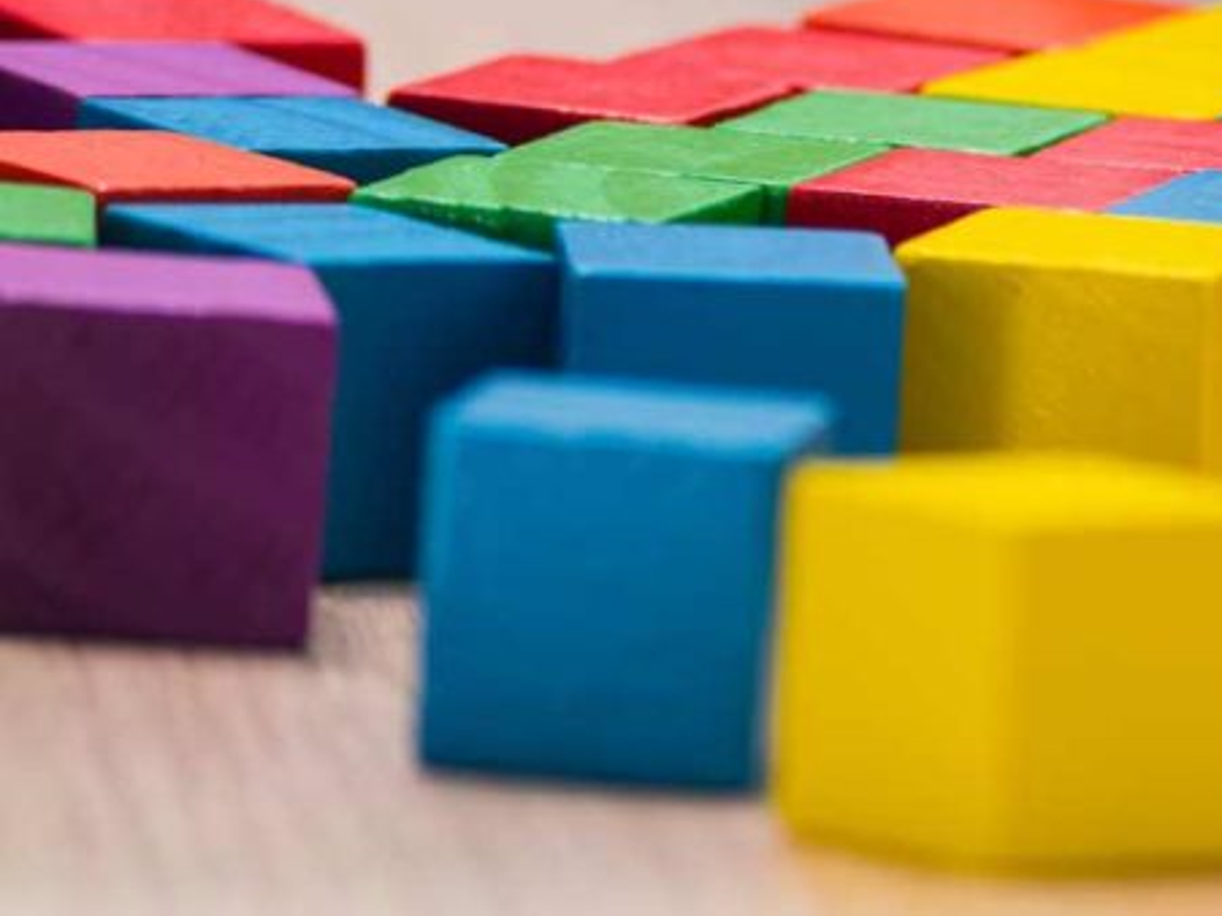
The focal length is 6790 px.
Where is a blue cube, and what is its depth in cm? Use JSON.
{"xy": [380, 337], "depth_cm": 47.6}
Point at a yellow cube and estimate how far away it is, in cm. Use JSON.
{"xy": [1033, 662], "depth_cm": 42.3}
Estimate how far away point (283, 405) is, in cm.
45.7
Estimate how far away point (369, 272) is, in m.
0.474
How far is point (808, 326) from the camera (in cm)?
47.0
